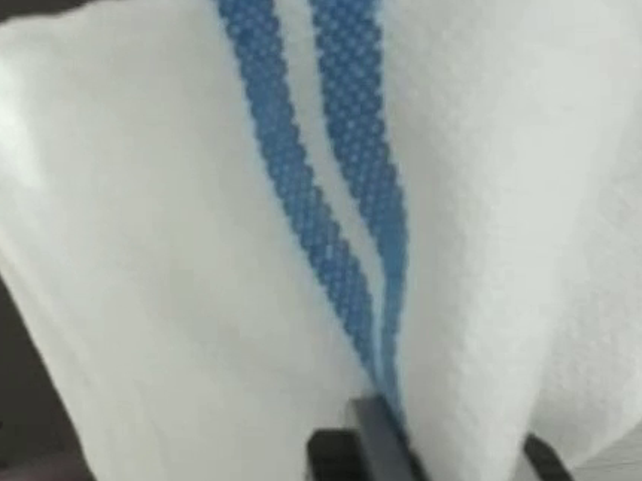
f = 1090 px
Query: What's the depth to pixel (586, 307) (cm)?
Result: 16.3
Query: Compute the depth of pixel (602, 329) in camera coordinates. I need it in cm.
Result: 16.4
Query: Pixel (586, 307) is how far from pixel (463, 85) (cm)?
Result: 3.8
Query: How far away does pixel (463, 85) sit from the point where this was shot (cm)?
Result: 15.2
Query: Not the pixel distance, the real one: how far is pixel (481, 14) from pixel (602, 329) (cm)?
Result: 4.9
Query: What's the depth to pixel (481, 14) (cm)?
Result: 15.4
